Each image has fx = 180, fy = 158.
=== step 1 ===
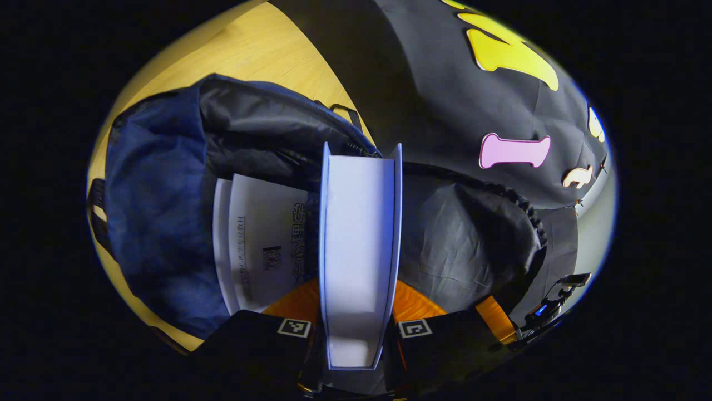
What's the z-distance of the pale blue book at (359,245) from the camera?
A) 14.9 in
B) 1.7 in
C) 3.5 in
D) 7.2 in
C) 3.5 in
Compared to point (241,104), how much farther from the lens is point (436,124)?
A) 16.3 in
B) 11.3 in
B) 11.3 in
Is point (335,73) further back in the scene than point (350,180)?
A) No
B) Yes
B) Yes
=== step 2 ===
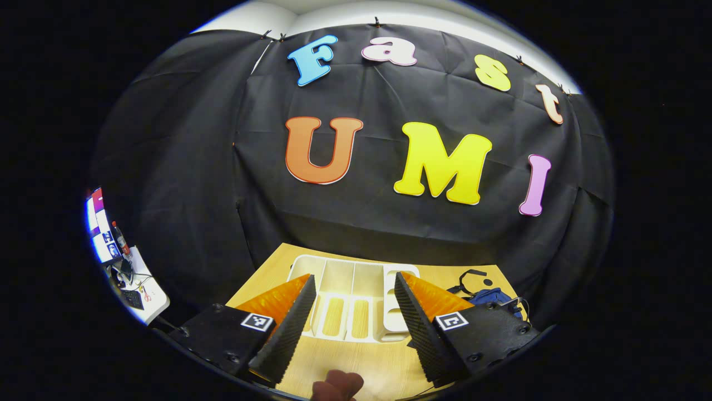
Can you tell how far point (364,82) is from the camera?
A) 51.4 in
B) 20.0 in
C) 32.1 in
B) 20.0 in
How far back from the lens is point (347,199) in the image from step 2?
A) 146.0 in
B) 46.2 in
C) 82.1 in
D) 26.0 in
D) 26.0 in
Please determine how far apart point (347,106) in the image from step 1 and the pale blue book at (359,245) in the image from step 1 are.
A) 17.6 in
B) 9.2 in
A) 17.6 in
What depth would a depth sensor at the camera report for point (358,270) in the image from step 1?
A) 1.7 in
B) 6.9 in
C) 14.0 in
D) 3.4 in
D) 3.4 in
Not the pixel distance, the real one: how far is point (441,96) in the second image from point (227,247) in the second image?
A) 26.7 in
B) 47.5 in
B) 47.5 in
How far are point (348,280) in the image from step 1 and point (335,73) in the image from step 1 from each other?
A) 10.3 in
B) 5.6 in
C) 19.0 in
C) 19.0 in
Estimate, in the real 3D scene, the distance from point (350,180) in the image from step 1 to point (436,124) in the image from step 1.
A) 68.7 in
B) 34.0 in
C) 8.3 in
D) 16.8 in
D) 16.8 in
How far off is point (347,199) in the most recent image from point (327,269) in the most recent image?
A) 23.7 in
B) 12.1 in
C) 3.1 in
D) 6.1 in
B) 12.1 in
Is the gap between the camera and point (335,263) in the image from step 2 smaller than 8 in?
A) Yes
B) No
B) No
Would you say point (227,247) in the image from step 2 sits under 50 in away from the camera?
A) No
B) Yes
B) Yes
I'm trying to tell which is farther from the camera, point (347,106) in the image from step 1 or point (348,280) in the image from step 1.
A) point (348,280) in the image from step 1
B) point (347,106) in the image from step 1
B) point (347,106) in the image from step 1
